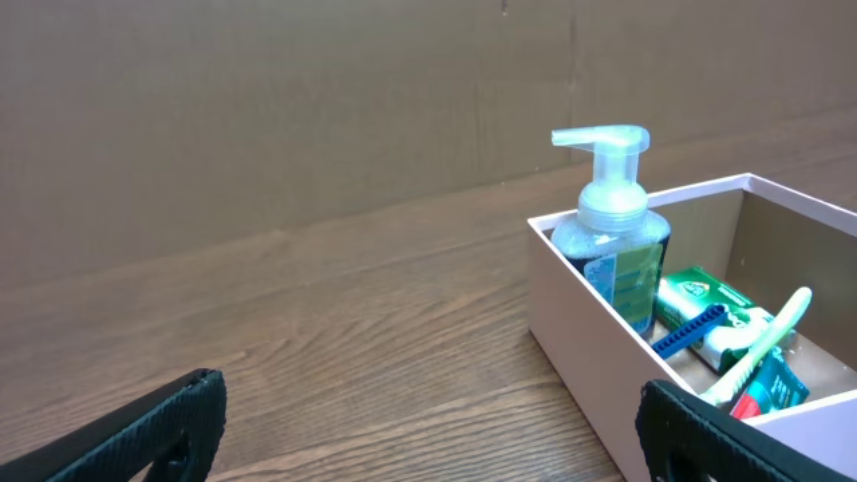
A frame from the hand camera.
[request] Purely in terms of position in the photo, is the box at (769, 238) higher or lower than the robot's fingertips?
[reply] In the photo, the box at (769, 238) appears higher than the robot's fingertips.
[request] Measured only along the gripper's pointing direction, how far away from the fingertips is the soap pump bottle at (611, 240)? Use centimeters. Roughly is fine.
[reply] 18 centimeters more.
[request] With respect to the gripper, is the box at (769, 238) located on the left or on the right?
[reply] Right for the box at (769, 238).
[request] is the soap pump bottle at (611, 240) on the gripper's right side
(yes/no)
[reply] Yes.
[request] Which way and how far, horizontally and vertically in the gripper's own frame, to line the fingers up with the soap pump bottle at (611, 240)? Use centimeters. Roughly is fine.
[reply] Go 12 centimeters to the right and 5 centimeters down.
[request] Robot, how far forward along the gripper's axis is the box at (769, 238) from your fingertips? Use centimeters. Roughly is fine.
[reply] Something like 23 centimeters.
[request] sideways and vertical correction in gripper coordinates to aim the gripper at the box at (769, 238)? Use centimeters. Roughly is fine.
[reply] The in-plane displacement from the gripper axis to the box at (769, 238) amounts to 26 centimeters to the right and 7 centimeters down.
